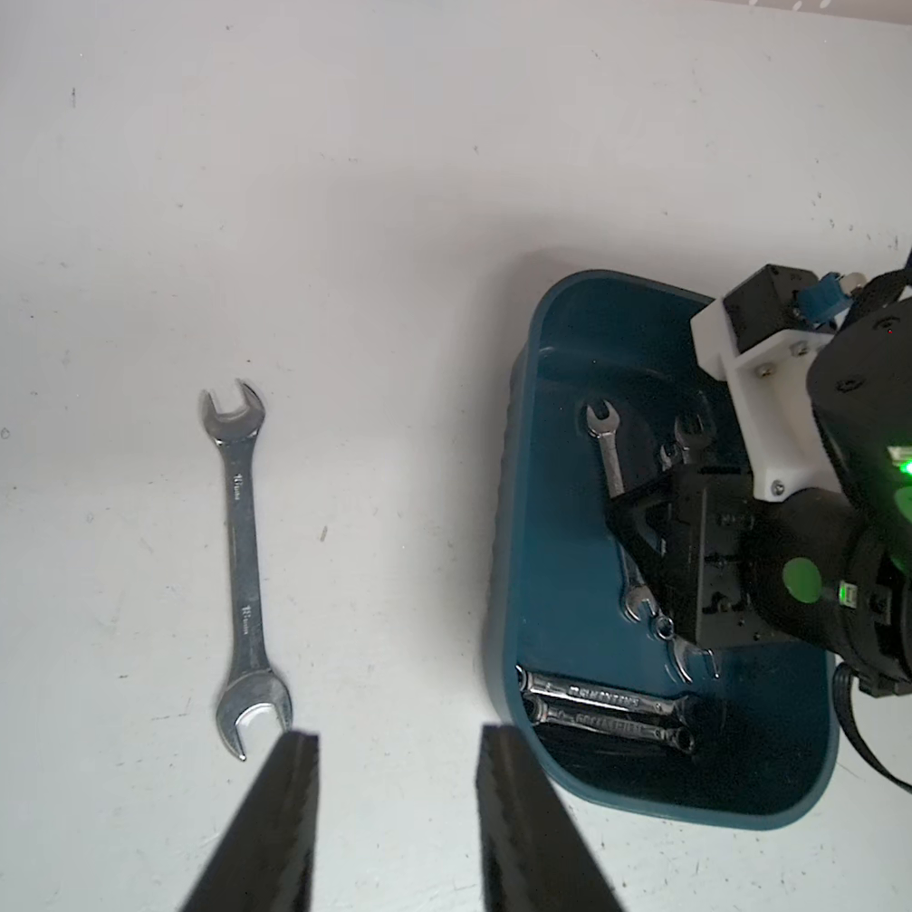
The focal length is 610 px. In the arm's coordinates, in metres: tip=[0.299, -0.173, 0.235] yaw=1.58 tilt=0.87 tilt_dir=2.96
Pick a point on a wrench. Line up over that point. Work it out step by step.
Wrench: pixel (254, 690)
Going straight down, the gripper lands at: (307, 692)
Offset right in the picture ≈ -0.026 m
Offset up in the picture ≈ 0.001 m
Picture right, in the arm's axes = (cos(yaw), sin(yaw)) = (cos(1.58), sin(1.58)) = (-0.009, 1.000)
Picture up, in the arm's axes = (-sin(yaw), cos(yaw)) = (-1.000, -0.009)
Move = offset right × picture right + offset up × picture up = -0.026 × (-0.009, 1.000) + 0.001 × (-1.000, -0.009) = (-0.001, -0.026) m
New position = tip + move = (0.299, -0.173) + (-0.001, -0.026) = (0.298, -0.199) m
Length of the move = √((-0.001)² + (-0.026)²) = 0.026 m
Lined up to begin with (within 0.02 m)? 0.026 ≥ 0.02, so no
